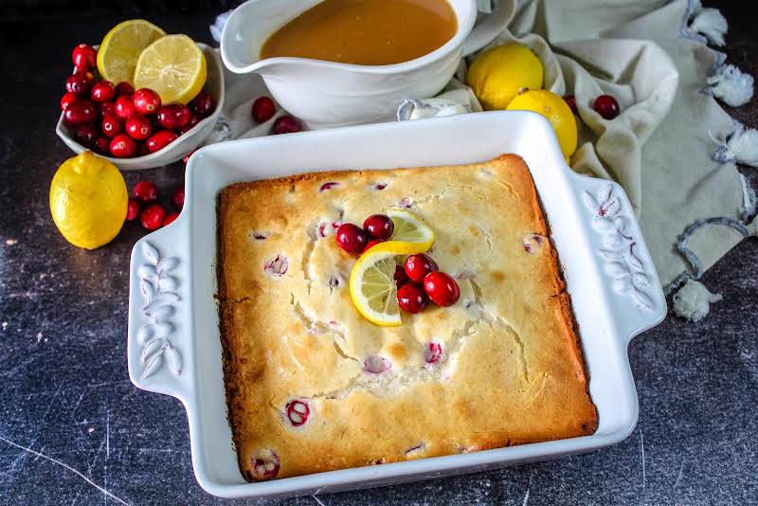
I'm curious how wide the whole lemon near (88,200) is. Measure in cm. 6.3 centimeters.
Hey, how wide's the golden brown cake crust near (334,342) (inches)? 8.0 inches.
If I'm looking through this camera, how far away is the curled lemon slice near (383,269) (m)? 0.590 meters.
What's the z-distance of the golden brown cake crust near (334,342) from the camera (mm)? 591 millimeters.
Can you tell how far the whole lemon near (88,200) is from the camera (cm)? 65.9 centimeters.
